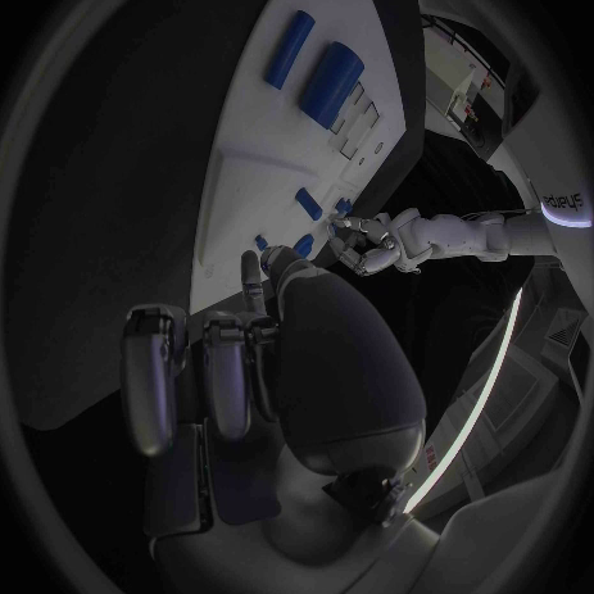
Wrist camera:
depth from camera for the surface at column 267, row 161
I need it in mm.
Somewhere near 140 millimetres.
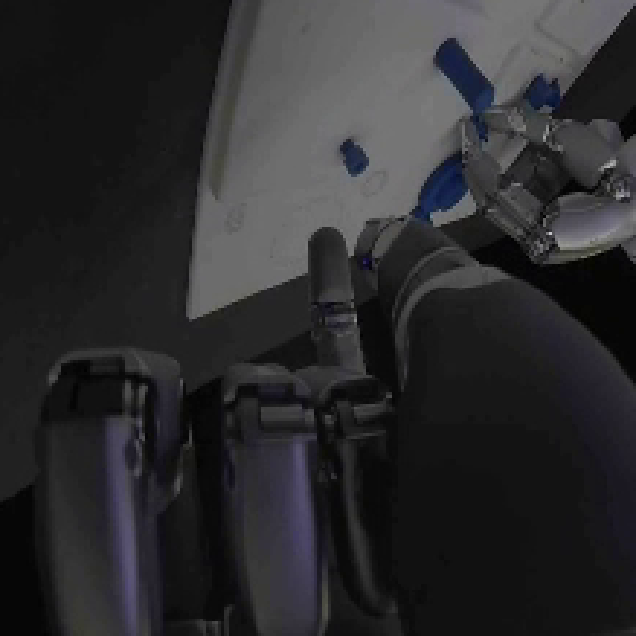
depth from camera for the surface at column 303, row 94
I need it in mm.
Somewhere near 168 millimetres.
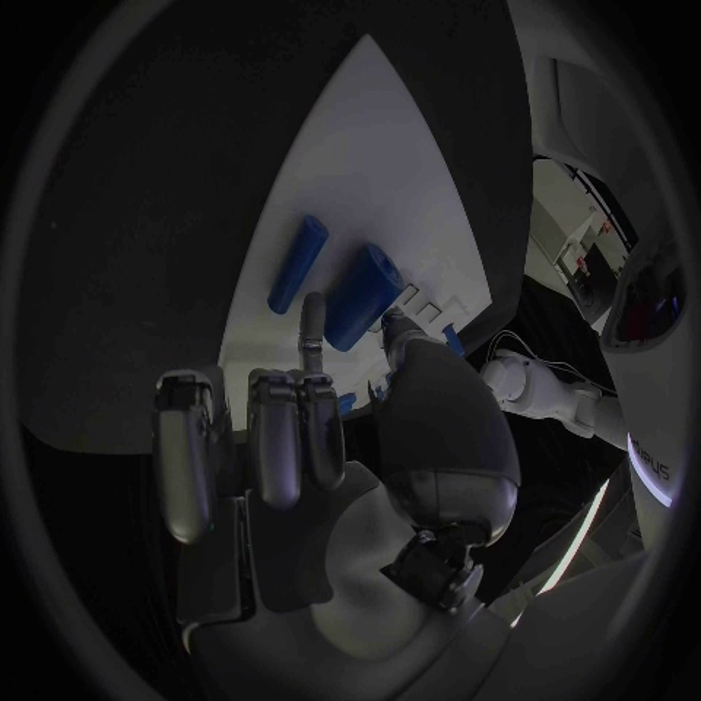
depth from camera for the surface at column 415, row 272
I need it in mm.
Somewhere near 162 millimetres.
